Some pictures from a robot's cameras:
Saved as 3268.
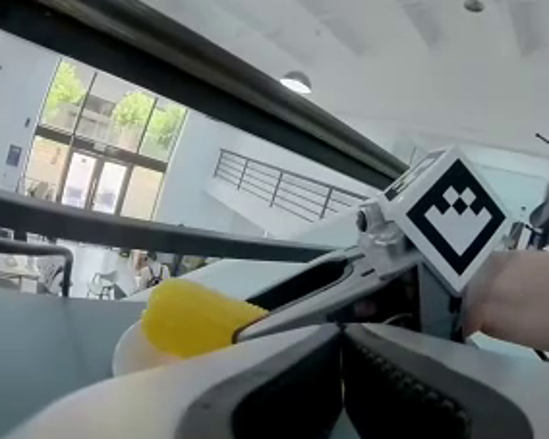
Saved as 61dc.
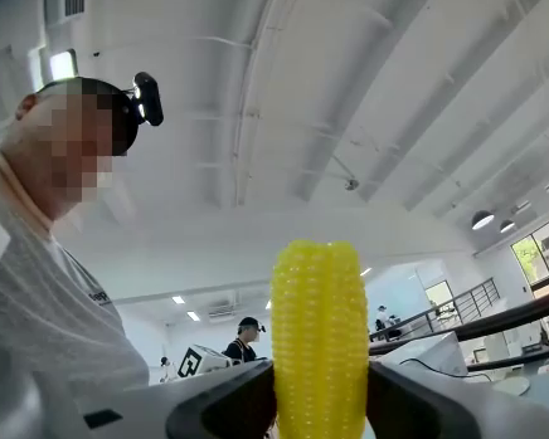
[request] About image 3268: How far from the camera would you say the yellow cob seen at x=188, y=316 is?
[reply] 0.18m from the camera.
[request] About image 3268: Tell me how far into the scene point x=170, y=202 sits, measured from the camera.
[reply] Somewhere near 7.40m.
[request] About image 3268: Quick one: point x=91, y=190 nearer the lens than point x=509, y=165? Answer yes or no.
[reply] no
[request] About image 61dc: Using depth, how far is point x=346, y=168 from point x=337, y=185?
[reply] 0.91m or so.
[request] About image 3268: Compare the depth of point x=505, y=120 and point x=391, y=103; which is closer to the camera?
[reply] It's point x=505, y=120.
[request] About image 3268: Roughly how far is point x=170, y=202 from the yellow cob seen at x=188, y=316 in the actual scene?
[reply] About 7.67m, straight-line.
